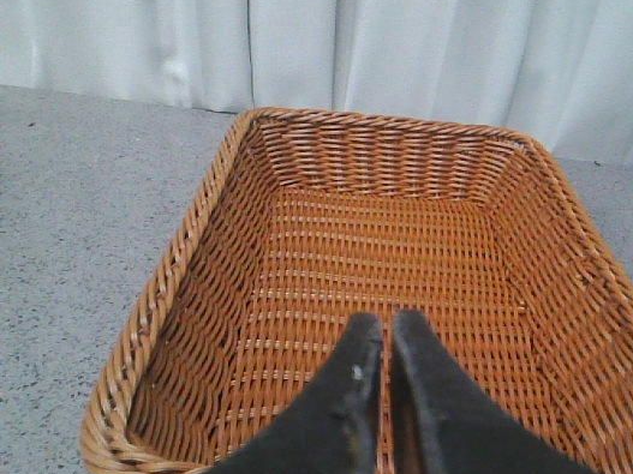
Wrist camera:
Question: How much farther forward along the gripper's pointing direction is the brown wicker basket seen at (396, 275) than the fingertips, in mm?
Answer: About 255 millimetres.

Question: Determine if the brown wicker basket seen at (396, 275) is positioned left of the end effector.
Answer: No.

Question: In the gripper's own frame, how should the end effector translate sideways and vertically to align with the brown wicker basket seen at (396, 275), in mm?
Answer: 12 millimetres right, 103 millimetres down.

